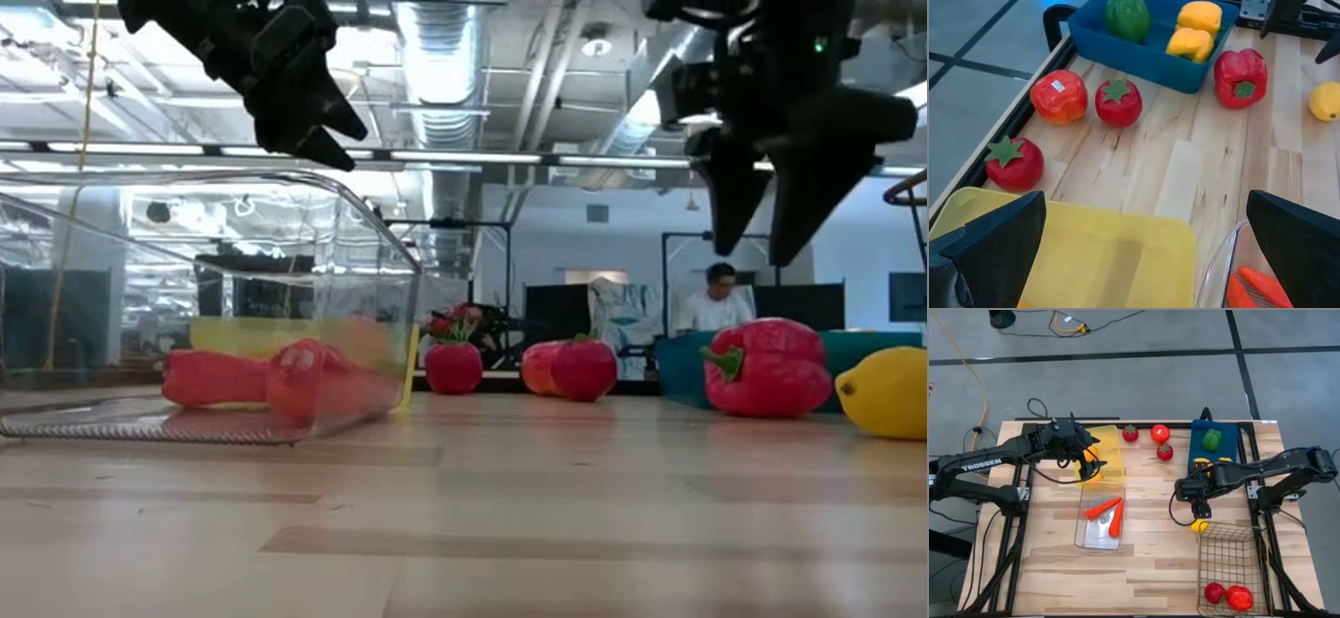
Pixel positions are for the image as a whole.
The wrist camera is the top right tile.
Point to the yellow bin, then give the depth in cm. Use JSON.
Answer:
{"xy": [1101, 248], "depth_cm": 31.8}

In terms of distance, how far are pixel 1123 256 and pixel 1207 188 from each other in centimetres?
13.9

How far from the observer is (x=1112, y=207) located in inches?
13.71

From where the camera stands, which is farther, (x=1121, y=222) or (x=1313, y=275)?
(x=1121, y=222)

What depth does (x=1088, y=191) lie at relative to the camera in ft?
1.182

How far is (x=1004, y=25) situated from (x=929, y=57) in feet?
1.883

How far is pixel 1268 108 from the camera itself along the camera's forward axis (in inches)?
17.71

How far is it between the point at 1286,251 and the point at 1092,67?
47.0cm

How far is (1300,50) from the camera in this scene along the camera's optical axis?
53.6 cm

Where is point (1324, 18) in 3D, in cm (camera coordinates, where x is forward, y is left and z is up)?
(55.8, -37.1, 26.5)

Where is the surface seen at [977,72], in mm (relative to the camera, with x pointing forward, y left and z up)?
(1727, 1010, 520)

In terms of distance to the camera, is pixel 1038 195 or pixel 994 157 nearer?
pixel 1038 195

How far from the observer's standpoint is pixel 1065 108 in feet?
1.257

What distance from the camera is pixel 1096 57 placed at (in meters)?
0.496

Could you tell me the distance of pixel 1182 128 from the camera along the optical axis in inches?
16.66

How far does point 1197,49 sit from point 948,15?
98.43 inches

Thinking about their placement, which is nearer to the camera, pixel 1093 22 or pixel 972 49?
pixel 1093 22

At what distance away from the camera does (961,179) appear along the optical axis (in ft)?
1.128
